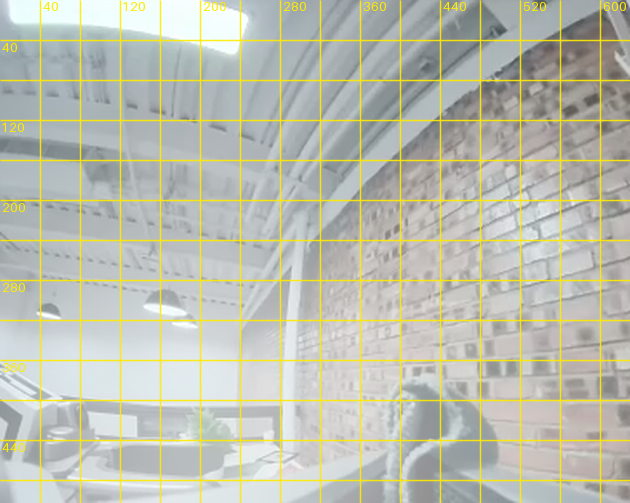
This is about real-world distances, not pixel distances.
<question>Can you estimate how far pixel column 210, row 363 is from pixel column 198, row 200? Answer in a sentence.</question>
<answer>It's about 2.85m.</answer>
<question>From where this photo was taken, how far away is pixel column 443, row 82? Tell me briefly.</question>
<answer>Around 1.20m.</answer>
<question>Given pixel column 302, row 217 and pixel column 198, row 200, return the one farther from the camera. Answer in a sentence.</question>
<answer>Pixel column 198, row 200 lies farther out.</answer>
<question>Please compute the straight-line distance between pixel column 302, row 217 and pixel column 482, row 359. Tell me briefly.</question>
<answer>1.91m</answer>
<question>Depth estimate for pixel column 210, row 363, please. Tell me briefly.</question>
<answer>4.39m from the camera.</answer>
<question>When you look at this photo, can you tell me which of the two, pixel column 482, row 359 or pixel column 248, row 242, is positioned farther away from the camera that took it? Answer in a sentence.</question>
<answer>It would be pixel column 248, row 242.</answer>
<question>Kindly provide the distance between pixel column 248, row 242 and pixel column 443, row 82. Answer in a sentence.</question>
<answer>That's roughly 3.16m.</answer>
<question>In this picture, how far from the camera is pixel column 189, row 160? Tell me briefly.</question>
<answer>Roughly 2.13m.</answer>
